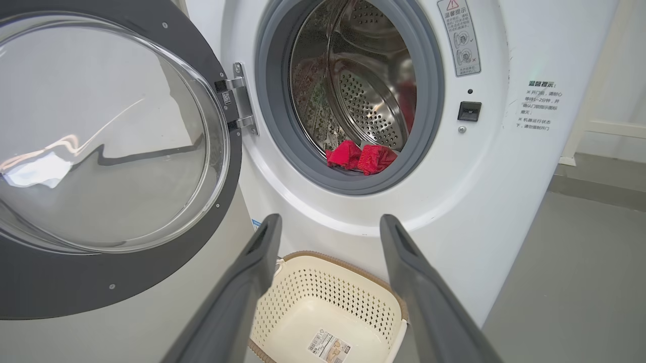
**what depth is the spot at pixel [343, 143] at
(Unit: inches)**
approximately 19.6 in

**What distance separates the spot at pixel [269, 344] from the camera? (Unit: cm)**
approximately 53.6 cm

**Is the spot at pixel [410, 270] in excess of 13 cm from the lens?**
no

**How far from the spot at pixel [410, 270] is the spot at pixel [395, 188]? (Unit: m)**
approximately 0.336 m

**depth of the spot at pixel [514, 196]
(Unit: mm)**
approximately 285 mm

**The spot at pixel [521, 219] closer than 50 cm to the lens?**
yes

